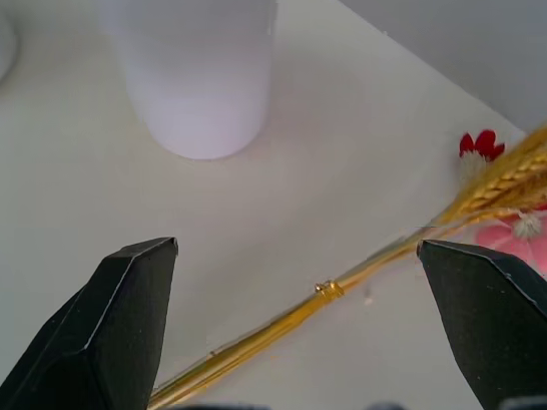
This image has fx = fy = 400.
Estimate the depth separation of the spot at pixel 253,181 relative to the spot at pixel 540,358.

6.4 inches

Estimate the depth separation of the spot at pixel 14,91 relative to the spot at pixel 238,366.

2.0 inches

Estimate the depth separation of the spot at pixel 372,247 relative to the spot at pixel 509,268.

5.5 inches

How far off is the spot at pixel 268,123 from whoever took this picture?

9.5 inches

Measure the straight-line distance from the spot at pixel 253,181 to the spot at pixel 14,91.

6.1 inches

